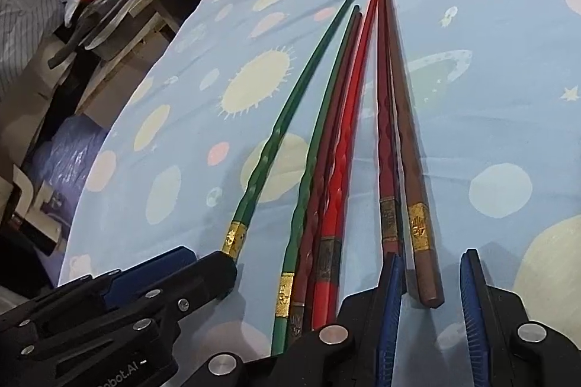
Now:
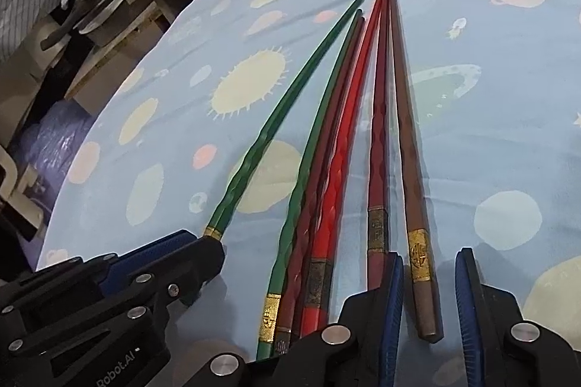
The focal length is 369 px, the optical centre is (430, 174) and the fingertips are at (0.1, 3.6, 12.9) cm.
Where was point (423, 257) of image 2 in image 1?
[422, 228]
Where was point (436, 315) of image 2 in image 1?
[437, 282]
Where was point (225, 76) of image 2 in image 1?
[233, 78]
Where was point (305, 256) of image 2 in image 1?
[315, 236]
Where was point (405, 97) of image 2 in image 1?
[402, 85]
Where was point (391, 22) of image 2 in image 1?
[387, 15]
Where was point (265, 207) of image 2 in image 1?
[277, 196]
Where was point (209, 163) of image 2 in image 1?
[223, 159]
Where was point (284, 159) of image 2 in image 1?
[293, 150]
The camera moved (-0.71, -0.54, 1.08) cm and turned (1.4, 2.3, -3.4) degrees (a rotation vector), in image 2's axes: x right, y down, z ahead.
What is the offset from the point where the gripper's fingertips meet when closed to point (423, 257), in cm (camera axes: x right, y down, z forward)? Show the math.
Match in image 1: (422, 228)
Lens distortion: small
Without the rotation = (422, 228) rotated by (-1.4, -2.3, 3.4) degrees = (404, 236)
Shift in y = 236 − 257 = -21 px
Pixels from centre = 236 − 174 = 62 px
Depth = (focal length × move down − pixels from centre × move ahead) / shift = (369 × (-0.54) − 62 × 1.08) / (-21) = (-199.26 − 66.96) / (-21) = -266.22 / (-21) = 12.7 cm
Right of the camera = (x − centre x) × depth / focal length = (423 − 430) × 12.7 / 369 = -0.2 cm
Down from the camera = (y − centre y) × depth / focal length = (257 − 174) × 12.7 / 369 = 2.9 cm
From the fingertips = (right, down, depth) − fingertips = (-0.2, 2.9, 12.7) − (0.1, 3.6, 12.9) = (-0.3, -0.7, -0.2) cm
Between the fingers? yes
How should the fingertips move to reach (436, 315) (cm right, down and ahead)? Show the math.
Match in image 1: (437, 282)
Lens distortion: too large to triangulate
Estimated depth ≈ 11.6 cm
Right of the camera ≈ 0.2 cm
Down from the camera ≈ 4.7 cm
From the fingertips = (right, down, depth) − fingertips = (0.2, 4.7, 11.6) − (0.1, 3.6, 12.9) = (0.1, 1.1, -1.3) cm
Between the fingers? yes
